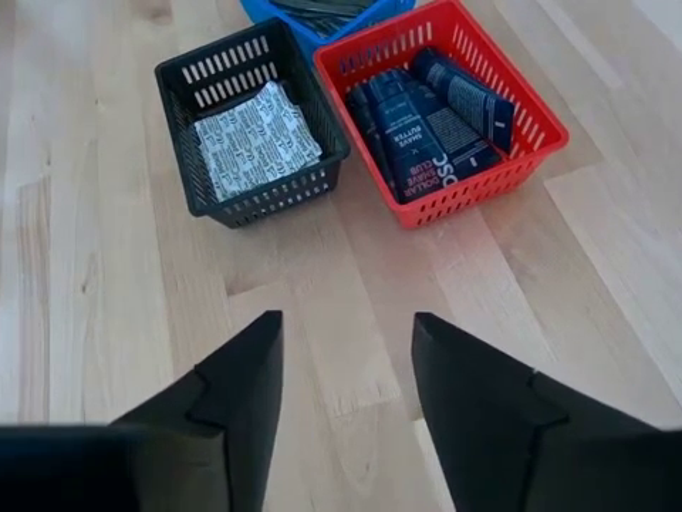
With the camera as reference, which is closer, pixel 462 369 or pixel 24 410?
pixel 462 369

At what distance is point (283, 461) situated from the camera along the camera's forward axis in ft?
0.895

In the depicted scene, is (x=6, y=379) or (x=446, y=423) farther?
(x=6, y=379)

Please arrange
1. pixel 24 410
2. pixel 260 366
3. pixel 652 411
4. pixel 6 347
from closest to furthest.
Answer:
pixel 260 366
pixel 652 411
pixel 24 410
pixel 6 347

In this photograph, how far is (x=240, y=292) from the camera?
0.324 m

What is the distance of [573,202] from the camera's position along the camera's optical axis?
0.321 m

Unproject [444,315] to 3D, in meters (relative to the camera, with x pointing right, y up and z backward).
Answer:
(0.065, -0.038, -0.299)

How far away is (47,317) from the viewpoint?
0.336 meters

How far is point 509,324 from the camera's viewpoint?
29.1 centimetres

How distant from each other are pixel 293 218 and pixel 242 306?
76mm

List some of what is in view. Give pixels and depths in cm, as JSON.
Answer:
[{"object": "red basket", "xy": [453, 115], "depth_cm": 34.0}, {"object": "black basket", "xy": [247, 128], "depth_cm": 36.9}]

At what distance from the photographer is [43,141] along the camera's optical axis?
1.369 feet

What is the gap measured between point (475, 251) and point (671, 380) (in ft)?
0.420

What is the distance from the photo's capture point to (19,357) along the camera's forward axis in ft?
1.067

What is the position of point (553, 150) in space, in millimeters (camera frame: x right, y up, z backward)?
(123, 62, -275)

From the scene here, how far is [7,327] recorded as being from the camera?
33.7 cm

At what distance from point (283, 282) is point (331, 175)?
81mm

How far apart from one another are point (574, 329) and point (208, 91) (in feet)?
1.075
